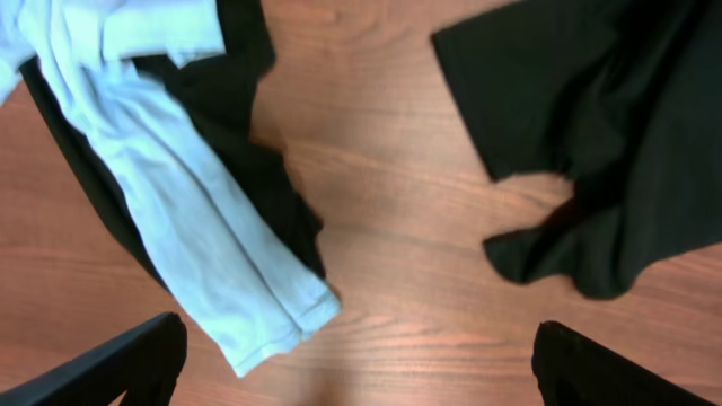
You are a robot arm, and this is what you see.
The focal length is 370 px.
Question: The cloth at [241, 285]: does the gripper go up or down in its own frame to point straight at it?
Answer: Down

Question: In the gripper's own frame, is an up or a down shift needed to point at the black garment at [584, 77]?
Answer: Up

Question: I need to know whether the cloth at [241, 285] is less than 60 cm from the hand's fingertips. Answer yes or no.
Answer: Yes

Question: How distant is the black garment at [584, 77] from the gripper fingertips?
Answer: 34.5 cm

